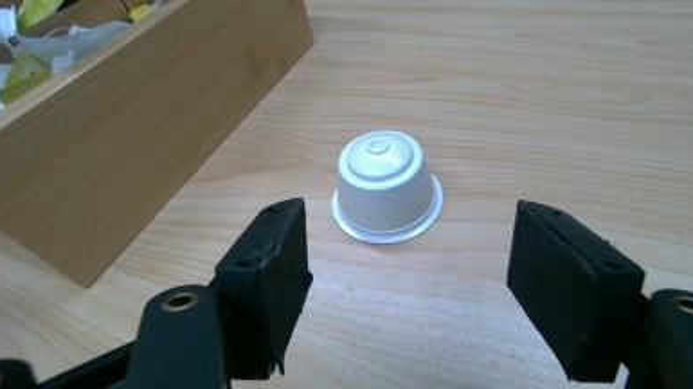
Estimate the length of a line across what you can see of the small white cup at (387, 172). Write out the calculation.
True size ≈ 4.8 cm
Edges: (387, 132), (387, 242)
Apparent size = 242 - 132 = 110 px
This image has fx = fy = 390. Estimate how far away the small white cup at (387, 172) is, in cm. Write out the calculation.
Distance from the camera = focal length · true size / apparent size = 390 · 4.8 / 110 = 17.0 cm
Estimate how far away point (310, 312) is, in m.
0.159
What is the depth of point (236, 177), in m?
0.218
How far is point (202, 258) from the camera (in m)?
0.184
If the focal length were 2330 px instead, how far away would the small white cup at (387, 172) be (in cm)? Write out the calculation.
Distance from the camera = focal length · true size / apparent size = 2330 · 4.8 / 110 = 101.7 cm
